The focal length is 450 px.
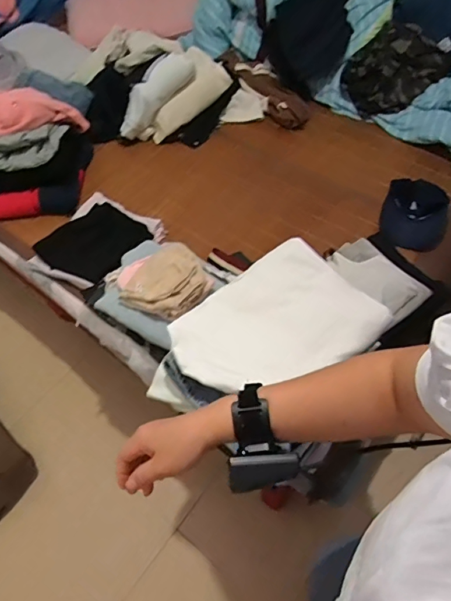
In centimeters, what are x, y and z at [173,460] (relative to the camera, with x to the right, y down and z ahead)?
(-5.1, 15.7, 44.4)

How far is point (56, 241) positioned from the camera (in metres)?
1.158

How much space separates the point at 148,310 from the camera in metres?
0.895

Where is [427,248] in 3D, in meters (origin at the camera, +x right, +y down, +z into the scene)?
(0.592, -0.153, 1.326)

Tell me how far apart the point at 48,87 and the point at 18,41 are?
59.5 cm

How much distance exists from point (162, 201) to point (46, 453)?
0.839 m

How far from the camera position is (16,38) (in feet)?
6.386

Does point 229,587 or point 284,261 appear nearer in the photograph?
point 284,261

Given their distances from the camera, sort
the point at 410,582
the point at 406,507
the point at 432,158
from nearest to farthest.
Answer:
the point at 410,582
the point at 406,507
the point at 432,158

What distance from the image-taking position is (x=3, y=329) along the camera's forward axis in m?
1.635

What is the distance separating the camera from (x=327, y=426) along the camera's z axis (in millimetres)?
424

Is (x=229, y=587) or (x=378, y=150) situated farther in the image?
(x=378, y=150)

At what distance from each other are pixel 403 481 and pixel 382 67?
120.4 centimetres

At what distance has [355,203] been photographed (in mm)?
1352

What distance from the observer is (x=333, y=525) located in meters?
1.083

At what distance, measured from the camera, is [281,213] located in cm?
131.6

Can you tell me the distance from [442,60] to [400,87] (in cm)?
14.0

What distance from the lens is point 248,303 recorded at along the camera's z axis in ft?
2.395

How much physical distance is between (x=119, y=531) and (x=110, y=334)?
681 mm

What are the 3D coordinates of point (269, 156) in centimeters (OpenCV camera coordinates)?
(14.4, -47.0, 148.2)

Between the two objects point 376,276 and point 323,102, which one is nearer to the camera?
point 376,276

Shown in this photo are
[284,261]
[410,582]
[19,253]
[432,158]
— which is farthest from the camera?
[432,158]

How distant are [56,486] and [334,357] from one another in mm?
1069
